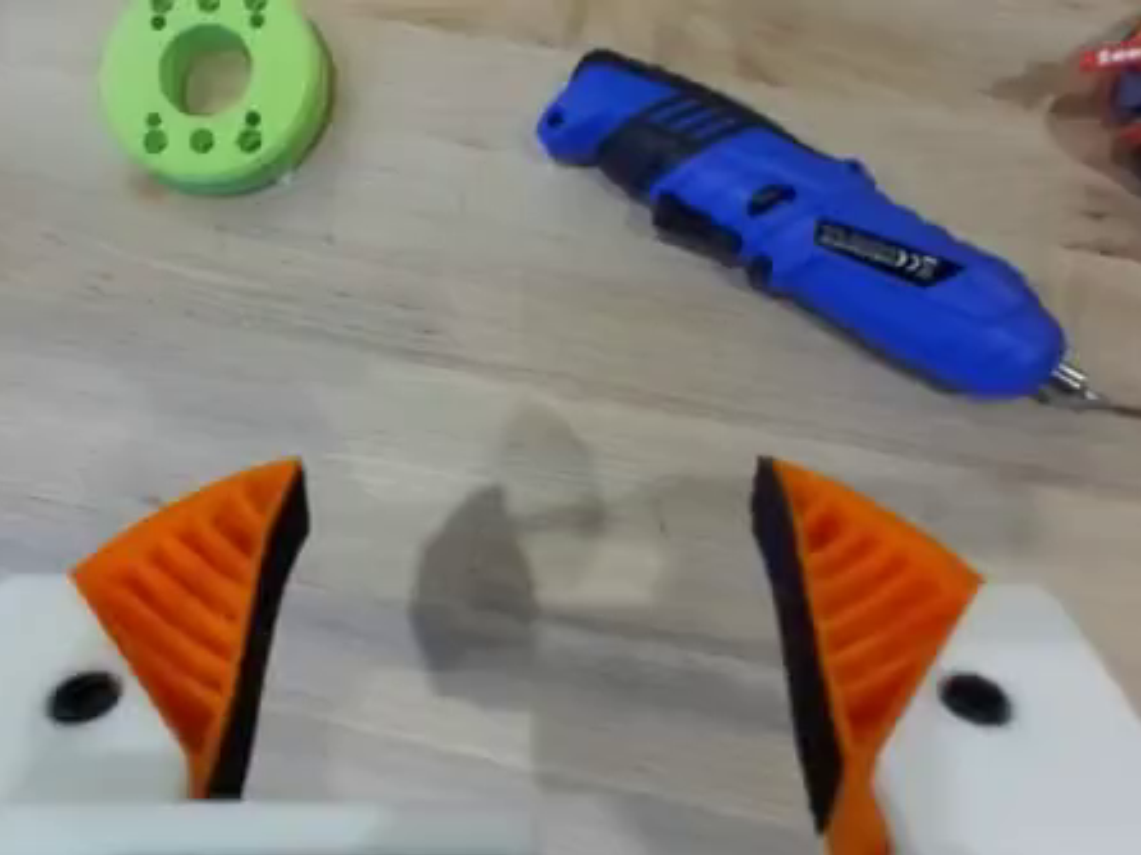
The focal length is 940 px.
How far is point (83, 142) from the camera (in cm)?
38.9
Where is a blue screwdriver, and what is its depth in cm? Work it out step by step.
Pixel: (812, 229)
Edge pixels: (841, 328), (905, 209)
Apparent span = sqrt((905 - 841)**2 + (328 - 209)**2) = 135 px
True span ~ 4.5 cm
Depth = focal length * true span / apparent span = 940 * 4.5 / 135 = 31.3 cm
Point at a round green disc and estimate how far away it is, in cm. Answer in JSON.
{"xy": [216, 93], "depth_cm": 38.6}
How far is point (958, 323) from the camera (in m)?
0.311
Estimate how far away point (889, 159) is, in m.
0.367
